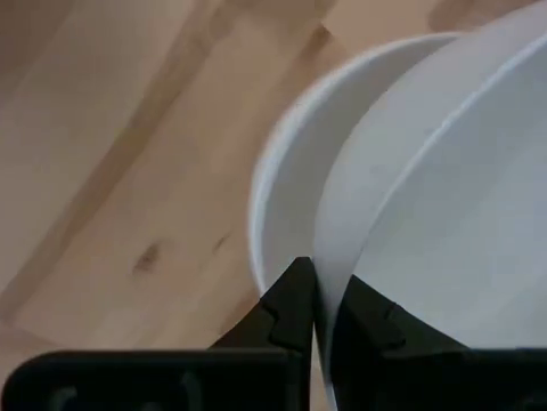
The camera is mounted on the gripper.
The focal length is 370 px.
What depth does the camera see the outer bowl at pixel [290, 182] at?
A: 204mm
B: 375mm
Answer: A
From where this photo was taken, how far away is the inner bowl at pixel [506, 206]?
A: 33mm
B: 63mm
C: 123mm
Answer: C
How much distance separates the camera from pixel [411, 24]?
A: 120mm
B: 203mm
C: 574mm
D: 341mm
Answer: B
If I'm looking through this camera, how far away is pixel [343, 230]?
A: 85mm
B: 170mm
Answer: A
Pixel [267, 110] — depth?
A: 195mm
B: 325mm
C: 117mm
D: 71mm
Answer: A
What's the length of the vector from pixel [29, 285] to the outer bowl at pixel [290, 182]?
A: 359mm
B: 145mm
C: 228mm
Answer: B
